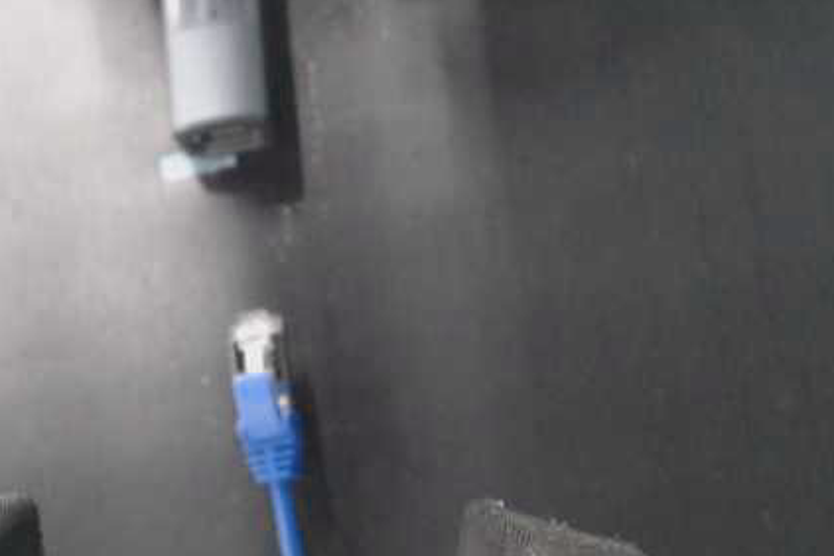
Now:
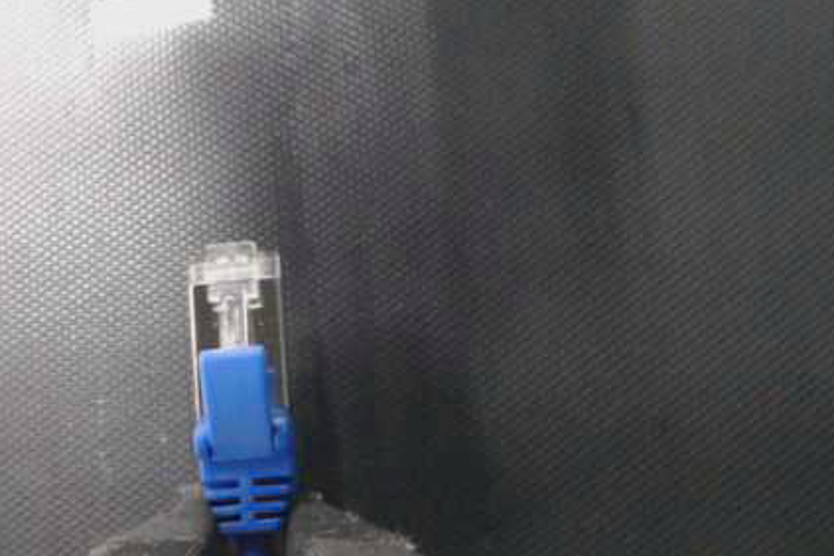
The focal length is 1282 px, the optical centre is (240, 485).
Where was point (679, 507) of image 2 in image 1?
[529, 446]
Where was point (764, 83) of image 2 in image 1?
[574, 188]
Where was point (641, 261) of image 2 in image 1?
[503, 298]
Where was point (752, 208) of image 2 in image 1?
[569, 263]
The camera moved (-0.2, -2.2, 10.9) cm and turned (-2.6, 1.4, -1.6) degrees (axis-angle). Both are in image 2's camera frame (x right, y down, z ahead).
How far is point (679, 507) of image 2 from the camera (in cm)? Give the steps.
Match in image 1: (529, 446)
Lens distortion: small
Corrected for the turn = (529, 446) rotated by (2.6, -1.4, 1.6) degrees = (499, 396)
Disparity in x = 499 - 679 = -180 px
Pixels from centre = 499 - 240 = 259 px
Depth = (focal length * move right - pixels from centre * move ahead) / disparity = (1282 * (-0.2) - 259 * 10.9) / (-180) = (-256.4 - 2823.1) / (-180) = -3079.5 / (-180) = 17.1 cm
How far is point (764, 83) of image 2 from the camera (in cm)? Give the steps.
Match in image 1: (574, 188)
Lens distortion: small
Corrected for the turn = (574, 188) rotated by (2.6, -1.4, 1.6) degrees = (553, 137)
Disparity in x = 553 - 764 = -211 px
Pixels from centre = 553 - 240 = 313 px
Depth = (focal length * move right - pixels from centre * move ahead) / disparity = (1282 * (-0.2) - 313 * 10.9) / (-211) = (-256.4 - 3411.7) / (-211) = -3668.1 / (-211) = 17.4 cm
